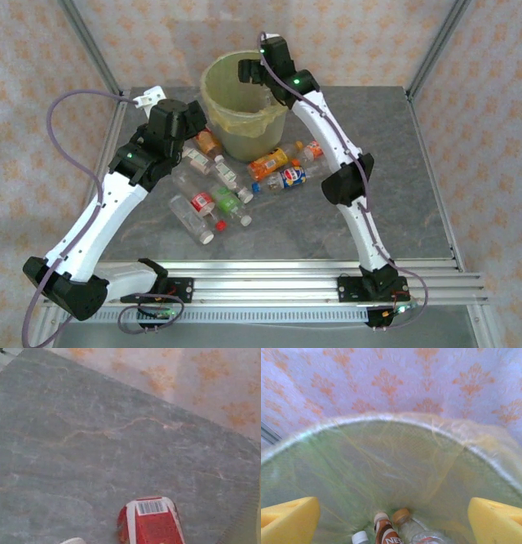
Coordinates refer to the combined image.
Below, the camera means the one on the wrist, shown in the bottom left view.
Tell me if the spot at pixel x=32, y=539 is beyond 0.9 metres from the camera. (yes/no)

No.

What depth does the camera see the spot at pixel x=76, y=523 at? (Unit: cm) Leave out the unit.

46.7

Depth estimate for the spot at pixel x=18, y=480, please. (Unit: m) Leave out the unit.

0.492

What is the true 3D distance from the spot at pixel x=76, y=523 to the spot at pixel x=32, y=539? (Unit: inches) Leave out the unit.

2.1

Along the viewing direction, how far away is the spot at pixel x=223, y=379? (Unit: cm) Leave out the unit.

55.8

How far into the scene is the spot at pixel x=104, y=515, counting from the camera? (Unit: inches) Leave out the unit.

18.9

